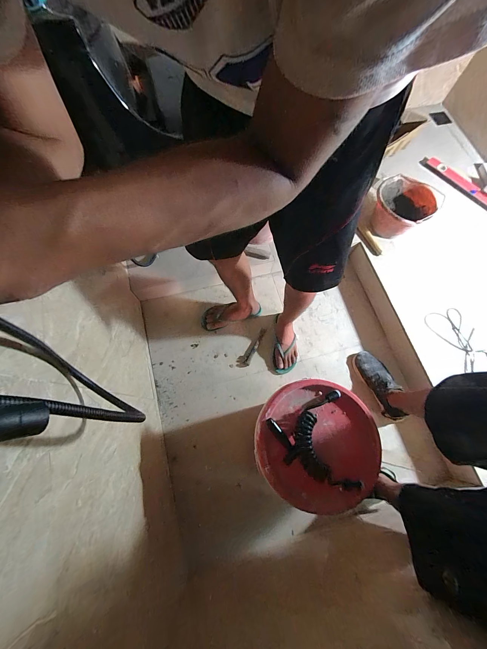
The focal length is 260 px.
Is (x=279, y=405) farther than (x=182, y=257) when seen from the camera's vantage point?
No

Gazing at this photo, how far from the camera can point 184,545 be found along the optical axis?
2.668 ft

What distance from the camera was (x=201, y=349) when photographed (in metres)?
1.070

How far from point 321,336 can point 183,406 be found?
2.074 ft

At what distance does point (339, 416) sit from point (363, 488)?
16.4cm

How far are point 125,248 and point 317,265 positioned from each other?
1.546ft

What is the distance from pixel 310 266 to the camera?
576mm

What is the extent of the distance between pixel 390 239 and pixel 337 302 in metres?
0.352

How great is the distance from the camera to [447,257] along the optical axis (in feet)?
4.160

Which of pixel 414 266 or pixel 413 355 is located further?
pixel 414 266

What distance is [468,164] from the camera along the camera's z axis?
4.261 feet

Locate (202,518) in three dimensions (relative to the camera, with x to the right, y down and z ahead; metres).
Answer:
(-0.132, 0.634, 0.857)

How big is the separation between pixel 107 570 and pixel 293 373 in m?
0.783

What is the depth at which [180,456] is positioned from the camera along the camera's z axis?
934 mm

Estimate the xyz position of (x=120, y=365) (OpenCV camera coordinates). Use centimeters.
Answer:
(-34.4, 11.4, 73.5)

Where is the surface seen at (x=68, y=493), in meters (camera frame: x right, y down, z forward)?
(-0.265, 0.256, 0.397)

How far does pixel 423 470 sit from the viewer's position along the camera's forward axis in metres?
0.973

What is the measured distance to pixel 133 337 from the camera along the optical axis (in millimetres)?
906

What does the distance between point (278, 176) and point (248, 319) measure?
0.906 m

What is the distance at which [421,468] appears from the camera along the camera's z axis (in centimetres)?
97.8

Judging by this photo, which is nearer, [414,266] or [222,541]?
[222,541]

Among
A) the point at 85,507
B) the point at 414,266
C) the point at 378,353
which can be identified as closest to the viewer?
the point at 85,507

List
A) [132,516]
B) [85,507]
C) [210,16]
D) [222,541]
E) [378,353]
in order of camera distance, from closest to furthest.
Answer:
[210,16] < [85,507] < [132,516] < [222,541] < [378,353]
